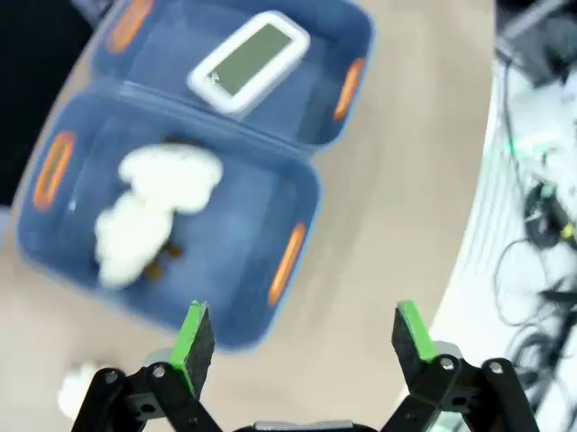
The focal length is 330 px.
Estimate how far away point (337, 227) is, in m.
0.396
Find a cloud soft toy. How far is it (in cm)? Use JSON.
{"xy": [175, 177], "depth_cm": 31.5}
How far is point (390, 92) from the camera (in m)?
0.415
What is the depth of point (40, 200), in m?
0.275
